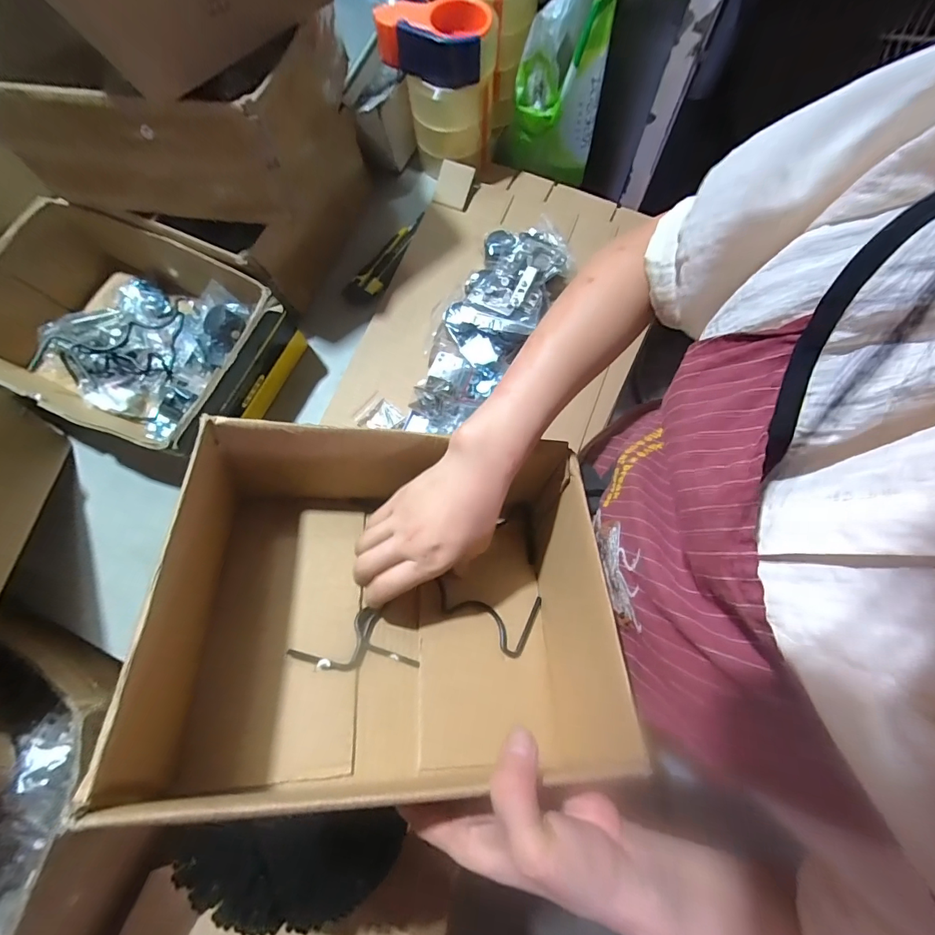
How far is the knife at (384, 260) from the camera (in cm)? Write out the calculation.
Edge pixels: (424, 213), (349, 303)
Real span across the line of sight ≈ 16.8 cm
Span in pixels = √((424 − 349)² + (303 − 213)²) = 117 px
Focal length ≈ 430 px
Distance = focal length × real span / span in pixels = 430 × 16.8 / 117 = 61.7 cm
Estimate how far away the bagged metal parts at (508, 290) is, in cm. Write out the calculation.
Edge pixels: (545, 228), (469, 364)
Real span across the line of sight ≈ 20.7 cm
Span in pixels = √((545 − 469)² + (364 − 228)²) = 156 px
Distance = focal length × real span / span in pixels = 430 × 20.7 / 156 = 57.1 cm
